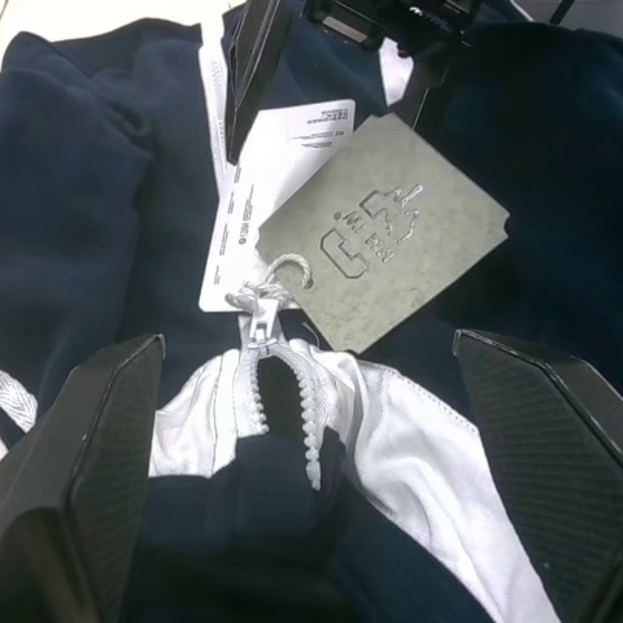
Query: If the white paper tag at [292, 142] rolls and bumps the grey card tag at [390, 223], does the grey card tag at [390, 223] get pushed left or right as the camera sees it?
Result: Right.
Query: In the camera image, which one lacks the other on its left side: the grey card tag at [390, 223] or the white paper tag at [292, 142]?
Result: The white paper tag.
